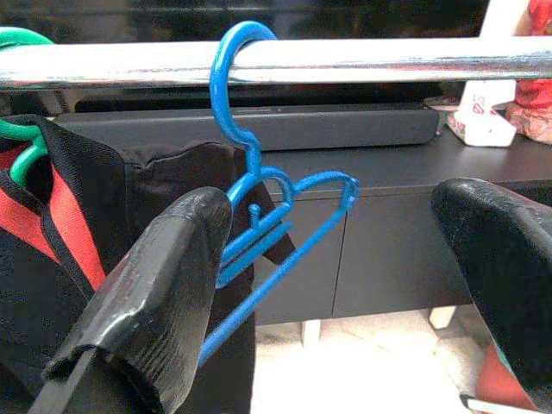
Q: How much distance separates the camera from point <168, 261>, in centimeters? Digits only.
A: 6.2
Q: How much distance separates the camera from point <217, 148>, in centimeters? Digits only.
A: 21.9
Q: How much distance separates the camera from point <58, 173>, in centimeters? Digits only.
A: 15.5
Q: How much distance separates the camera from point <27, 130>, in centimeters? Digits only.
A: 15.6
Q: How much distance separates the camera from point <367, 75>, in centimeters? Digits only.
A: 16.6
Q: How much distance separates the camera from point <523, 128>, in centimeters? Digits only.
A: 83.1
